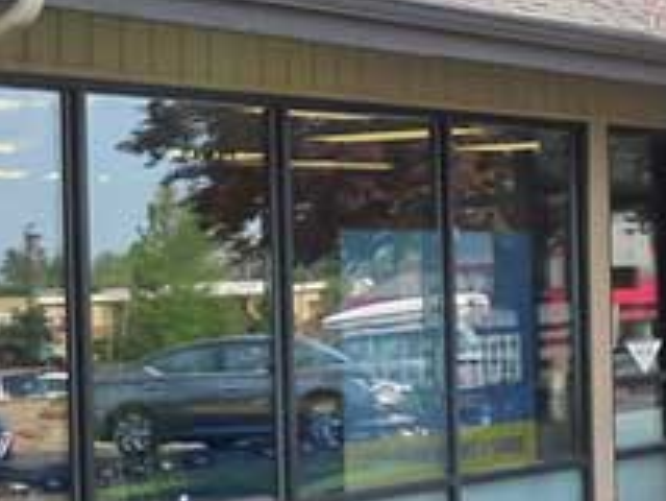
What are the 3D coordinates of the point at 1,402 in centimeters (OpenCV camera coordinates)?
(-138, 64, 881)

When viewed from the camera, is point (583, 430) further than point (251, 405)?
Yes

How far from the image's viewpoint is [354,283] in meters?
10.5

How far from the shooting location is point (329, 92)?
1026 centimetres

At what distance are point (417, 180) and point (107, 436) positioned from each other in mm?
2485

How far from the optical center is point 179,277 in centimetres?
961

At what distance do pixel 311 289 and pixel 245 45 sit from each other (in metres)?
1.27

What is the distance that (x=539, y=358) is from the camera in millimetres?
11623

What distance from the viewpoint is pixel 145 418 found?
9.38 meters

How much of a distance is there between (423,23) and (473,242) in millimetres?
2467

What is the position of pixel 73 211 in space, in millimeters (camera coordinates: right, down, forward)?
(-1124, -173, 9118)

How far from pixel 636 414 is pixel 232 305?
3450mm

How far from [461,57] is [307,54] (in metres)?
1.07

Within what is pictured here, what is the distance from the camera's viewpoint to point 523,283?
455 inches

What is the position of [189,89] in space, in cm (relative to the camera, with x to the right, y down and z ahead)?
(-66, -75, 962)

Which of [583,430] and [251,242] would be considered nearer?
[251,242]

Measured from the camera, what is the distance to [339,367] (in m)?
10.4

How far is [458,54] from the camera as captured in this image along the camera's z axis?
9.30 metres

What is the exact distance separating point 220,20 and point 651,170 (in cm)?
503

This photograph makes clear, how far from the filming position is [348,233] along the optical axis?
34.3ft
